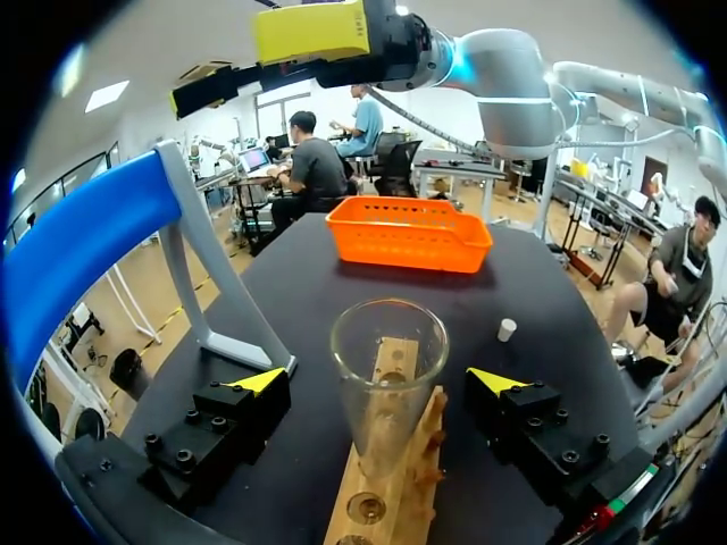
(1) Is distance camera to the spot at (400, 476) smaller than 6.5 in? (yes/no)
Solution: yes
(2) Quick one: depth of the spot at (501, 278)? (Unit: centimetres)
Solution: Somewhere near 40.3 cm.
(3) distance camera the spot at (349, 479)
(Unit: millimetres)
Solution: Depth: 106 mm.
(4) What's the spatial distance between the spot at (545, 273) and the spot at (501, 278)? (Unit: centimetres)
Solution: They're about 12.9 cm apart.
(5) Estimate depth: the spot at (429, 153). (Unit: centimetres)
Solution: 202.6 cm from the camera.
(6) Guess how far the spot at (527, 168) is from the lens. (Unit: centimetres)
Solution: Roughly 312.1 cm from the viewpoint.
